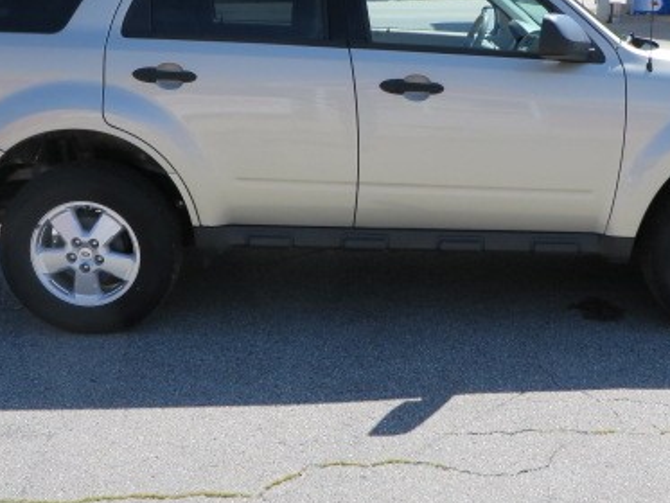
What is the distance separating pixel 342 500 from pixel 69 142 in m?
2.38

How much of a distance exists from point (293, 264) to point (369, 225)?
1190 millimetres

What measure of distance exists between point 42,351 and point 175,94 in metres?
1.36

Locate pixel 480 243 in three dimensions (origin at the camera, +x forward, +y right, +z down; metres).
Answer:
(4.53, 0.70, -0.04)

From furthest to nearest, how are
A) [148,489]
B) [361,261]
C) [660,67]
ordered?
[361,261], [660,67], [148,489]

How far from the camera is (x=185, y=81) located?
4.32 m

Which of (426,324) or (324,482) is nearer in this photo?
(324,482)

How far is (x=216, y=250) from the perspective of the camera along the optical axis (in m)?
4.72

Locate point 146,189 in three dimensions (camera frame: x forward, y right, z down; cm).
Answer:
(453, -90, -30)

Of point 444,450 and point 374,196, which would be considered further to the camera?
point 374,196

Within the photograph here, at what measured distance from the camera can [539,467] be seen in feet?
11.4

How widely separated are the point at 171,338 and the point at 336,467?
4.66ft

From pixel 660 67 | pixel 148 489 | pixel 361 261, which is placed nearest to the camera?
pixel 148 489

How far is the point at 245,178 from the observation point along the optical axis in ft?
14.7

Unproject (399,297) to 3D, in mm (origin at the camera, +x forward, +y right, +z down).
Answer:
(5142, 354, 249)

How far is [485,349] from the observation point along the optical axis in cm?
449

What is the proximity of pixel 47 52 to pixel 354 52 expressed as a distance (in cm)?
142

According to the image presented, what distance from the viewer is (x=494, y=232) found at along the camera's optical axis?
4568mm

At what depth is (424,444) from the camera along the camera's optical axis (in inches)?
143

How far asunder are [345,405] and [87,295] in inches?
57.5

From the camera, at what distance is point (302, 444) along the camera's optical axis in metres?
3.65

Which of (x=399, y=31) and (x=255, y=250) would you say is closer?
(x=399, y=31)

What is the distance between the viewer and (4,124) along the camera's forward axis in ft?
14.3
